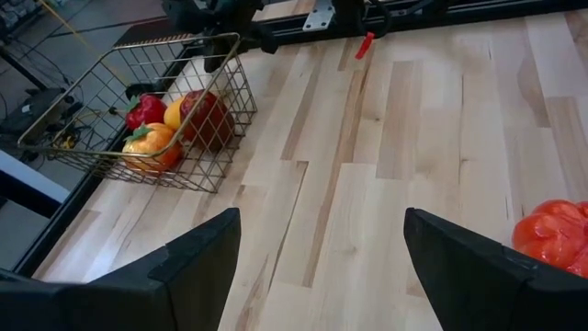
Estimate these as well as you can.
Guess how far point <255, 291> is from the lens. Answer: 30.9 centimetres
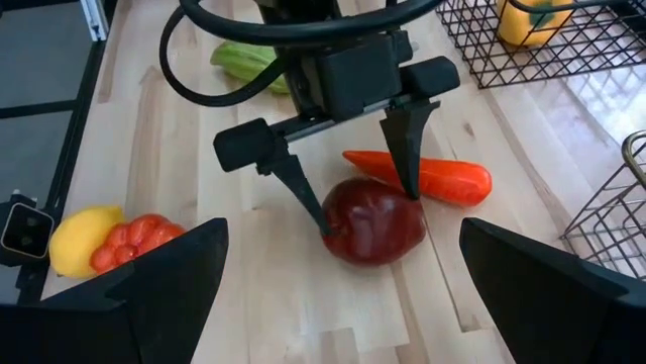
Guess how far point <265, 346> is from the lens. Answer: 27.2 centimetres
